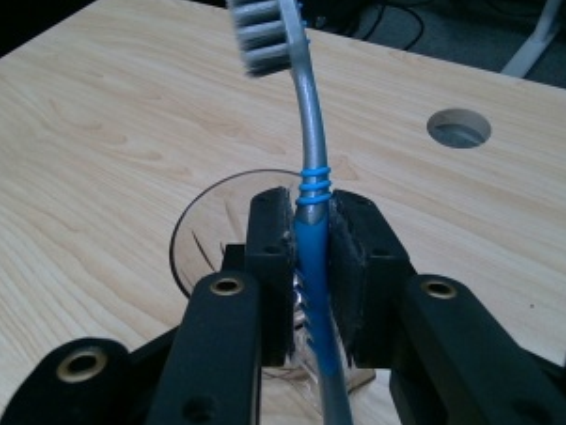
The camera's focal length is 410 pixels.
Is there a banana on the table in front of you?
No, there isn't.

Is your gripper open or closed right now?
My gripper is closed around the handle of a toothbrush.

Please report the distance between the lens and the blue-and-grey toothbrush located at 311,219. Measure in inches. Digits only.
4

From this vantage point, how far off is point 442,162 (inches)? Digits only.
13

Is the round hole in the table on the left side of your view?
No, the round hole in the table is on the right side of my view.

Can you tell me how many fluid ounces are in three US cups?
Three US cups hold 24 US fluid ounces.

